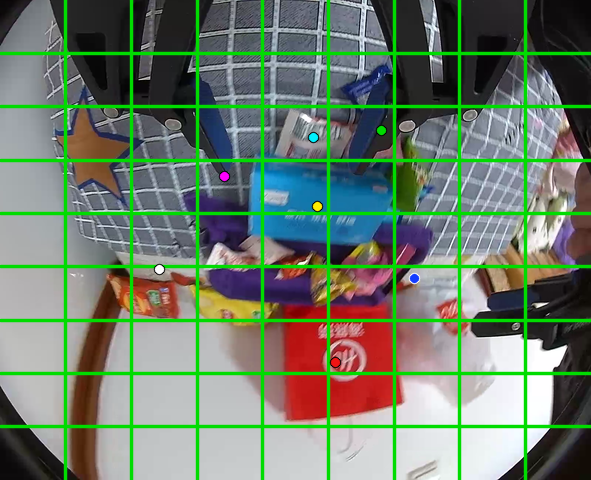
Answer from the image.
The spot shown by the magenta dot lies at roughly 27.4 centimeters from the camera.
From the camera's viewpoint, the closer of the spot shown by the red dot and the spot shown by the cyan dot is the spot shown by the cyan dot.
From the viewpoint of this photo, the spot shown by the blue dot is 45.9 centimeters away.
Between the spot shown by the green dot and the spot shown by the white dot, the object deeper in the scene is the spot shown by the white dot.
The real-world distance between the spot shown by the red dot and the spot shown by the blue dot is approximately 25.6 centimeters.
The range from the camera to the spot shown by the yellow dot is 23.8 centimeters.
